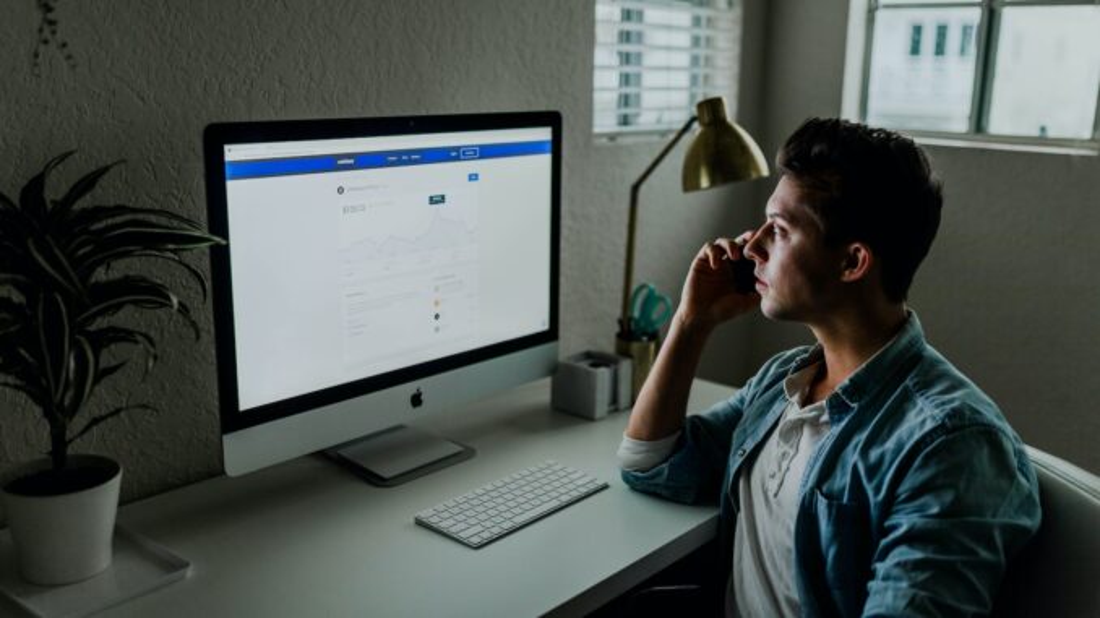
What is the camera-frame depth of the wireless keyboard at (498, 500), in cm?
156.2
